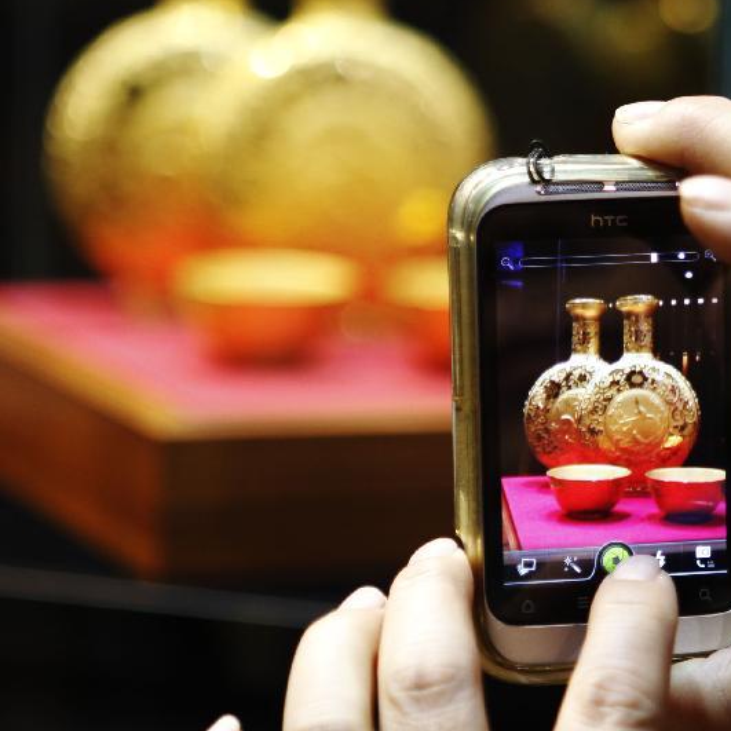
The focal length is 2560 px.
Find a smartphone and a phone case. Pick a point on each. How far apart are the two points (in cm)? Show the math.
Smartphone: at (598, 406), depth ≈ 59.6 cm
Phone case: at (468, 364), depth ≈ 58.8 cm
Difference across the image ≈ 3.2 cm
Depth difference = 59.6 - 58.8 = 0.8 cm
Distance = √(difference across the image² + depth difference²) = √(3.2² + 0.8²) = 3.3 cm
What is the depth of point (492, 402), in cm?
59.0
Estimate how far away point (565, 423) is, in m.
0.595
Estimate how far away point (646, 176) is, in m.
0.584
